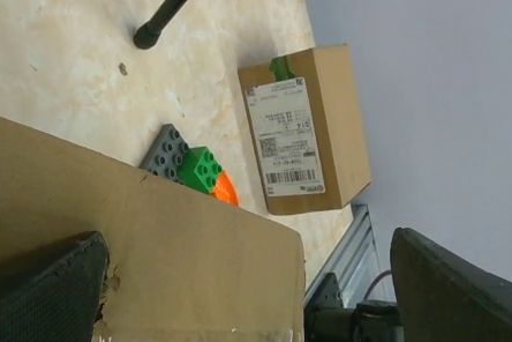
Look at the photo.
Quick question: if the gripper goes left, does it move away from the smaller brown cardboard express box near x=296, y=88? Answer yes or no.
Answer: yes
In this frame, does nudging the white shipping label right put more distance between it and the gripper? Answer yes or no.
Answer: yes
